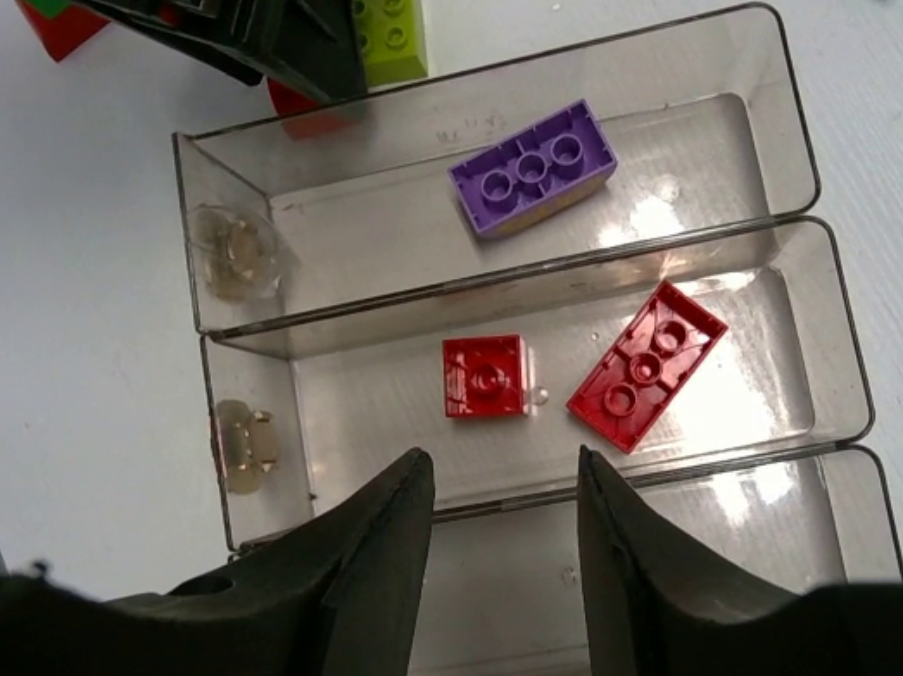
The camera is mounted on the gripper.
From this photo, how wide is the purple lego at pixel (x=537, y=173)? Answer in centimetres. around 3.6 cm
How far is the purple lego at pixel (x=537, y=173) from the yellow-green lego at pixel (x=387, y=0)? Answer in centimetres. around 10.2 cm
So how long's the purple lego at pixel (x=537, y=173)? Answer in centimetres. around 6.5 cm
